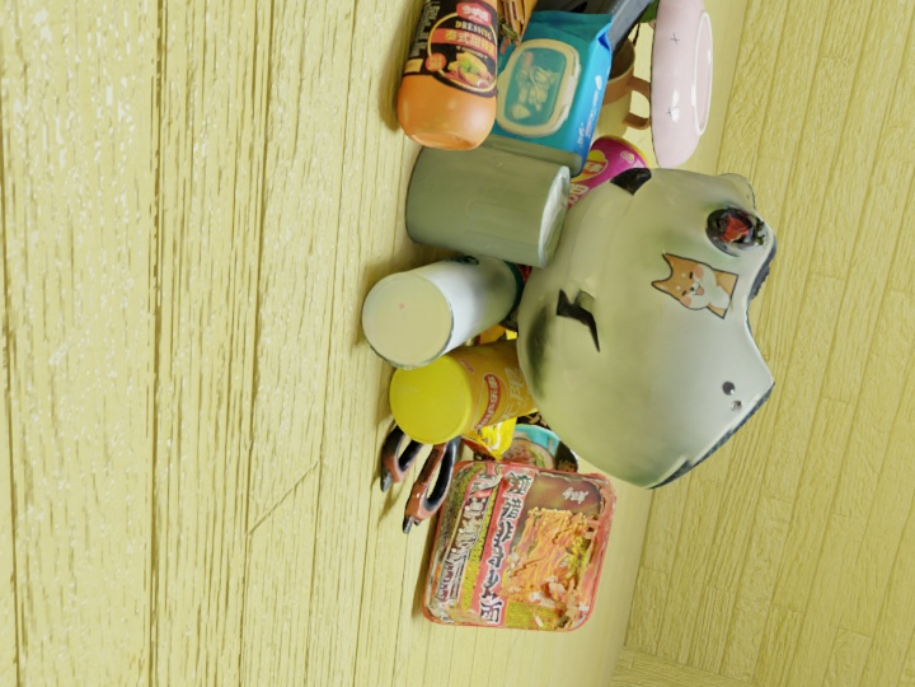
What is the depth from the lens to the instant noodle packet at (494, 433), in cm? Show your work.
Opposite edges: (504, 328), (489, 456)
Actual size parallel to the image plane ≈ 12.5 cm
Size in pixels = sqrt((504 - 489)^2 + (456 - 328)^2) = 129 px
Focal length ≈ 1170 px
Distance from the camera = focal length * actual size / size in pixels = 1170 * 12.5 / 129 = 113.4 cm
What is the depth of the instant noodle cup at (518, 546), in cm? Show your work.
Opposite edges: (433, 537), (603, 561)
Actual size parallel to the image plane ≈ 17.1 cm
Size in pixels = sqrt((603 - 433)^2 + (561 - 537)^2) = 172 px
Distance from the camera = focal length * actual size / size in pixels = 1170 * 17.1 / 172 = 116.3 cm
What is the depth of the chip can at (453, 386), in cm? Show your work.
Opposite edges: (391, 414), (521, 370)
Actual size parallel to the image plane ≈ 11.5 cm
Size in pixels = sqrt((521 - 391)^2 + (414 - 370)^2) = 137 px
Distance from the camera = focal length * actual size / size in pixels = 1170 * 11.5 / 137 = 98.2 cm
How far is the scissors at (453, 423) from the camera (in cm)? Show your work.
Opposite edges: (380, 459), (531, 405)
Actual size parallel to the image plane ≈ 13.7 cm
Size in pixels = sqrt((531 - 380)^2 + (459 - 405)^2) = 160 px
Distance from the camera = focal length * actual size / size in pixels = 1170 * 13.7 / 160 = 100.2 cm
